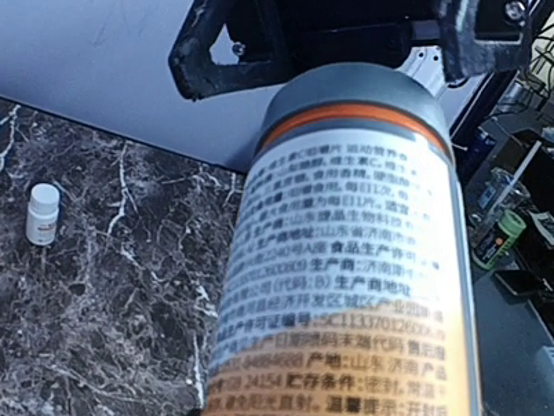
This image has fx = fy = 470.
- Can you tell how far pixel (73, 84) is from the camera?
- Depth: 0.671 metres.
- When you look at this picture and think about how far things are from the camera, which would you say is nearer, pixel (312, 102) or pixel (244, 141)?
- I'd say pixel (312, 102).
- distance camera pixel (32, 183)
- 0.510 metres, roughly.
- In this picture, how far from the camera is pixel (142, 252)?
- 0.511 metres or so.
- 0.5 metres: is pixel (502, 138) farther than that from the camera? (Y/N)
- Y
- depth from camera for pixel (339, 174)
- It's roughly 0.087 metres from the lens.
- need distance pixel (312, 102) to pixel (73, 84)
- I'd say 0.675 metres.
